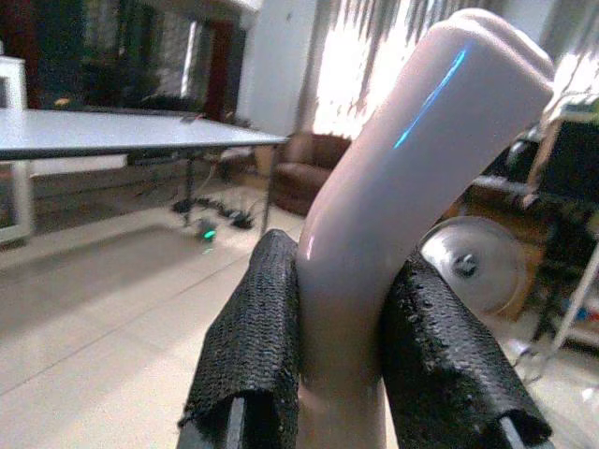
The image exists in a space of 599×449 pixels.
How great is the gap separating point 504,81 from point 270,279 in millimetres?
55

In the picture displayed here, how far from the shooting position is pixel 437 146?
67 mm

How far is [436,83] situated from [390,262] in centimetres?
3.3

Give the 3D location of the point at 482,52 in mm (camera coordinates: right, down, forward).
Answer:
(31, -29, 65)

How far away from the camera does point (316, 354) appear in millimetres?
79

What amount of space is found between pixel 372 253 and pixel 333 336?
0.02 m

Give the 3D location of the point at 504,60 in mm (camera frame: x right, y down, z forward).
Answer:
(35, -28, 65)

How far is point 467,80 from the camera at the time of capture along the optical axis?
0.07 m

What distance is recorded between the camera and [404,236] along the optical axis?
0.235ft

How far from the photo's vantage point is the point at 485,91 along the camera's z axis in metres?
0.07

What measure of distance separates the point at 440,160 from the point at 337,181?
0.79 inches

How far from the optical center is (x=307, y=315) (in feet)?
0.25

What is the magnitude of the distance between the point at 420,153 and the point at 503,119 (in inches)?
0.63

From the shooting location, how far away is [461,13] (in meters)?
0.07

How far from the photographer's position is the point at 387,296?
0.243ft

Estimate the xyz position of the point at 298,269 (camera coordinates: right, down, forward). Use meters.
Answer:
(0.000, 0.010, 0.080)

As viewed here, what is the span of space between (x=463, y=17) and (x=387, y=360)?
66 millimetres

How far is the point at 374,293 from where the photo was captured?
0.240ft
